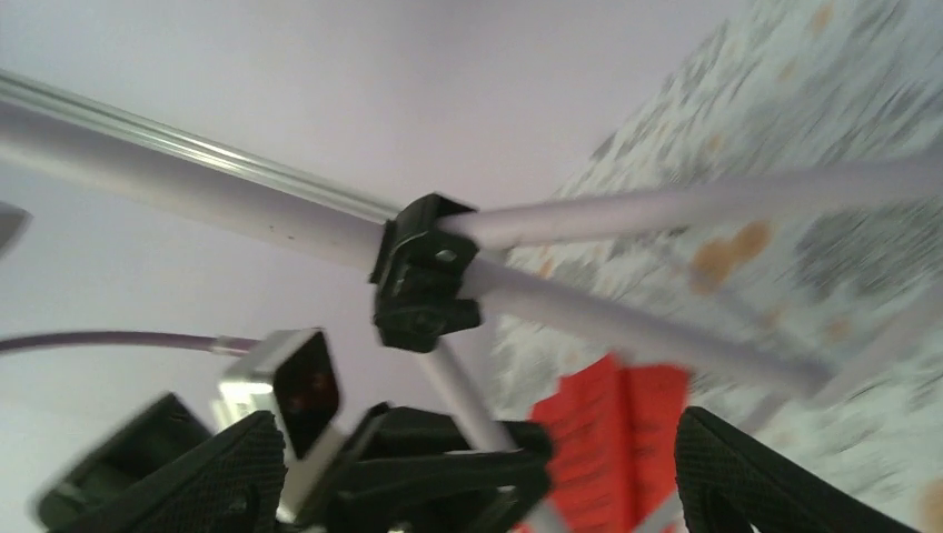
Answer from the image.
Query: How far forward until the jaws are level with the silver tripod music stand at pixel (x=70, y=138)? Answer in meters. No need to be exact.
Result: It's 0.07 m.
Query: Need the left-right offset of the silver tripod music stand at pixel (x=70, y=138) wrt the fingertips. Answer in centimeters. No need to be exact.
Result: 13 cm left or so.
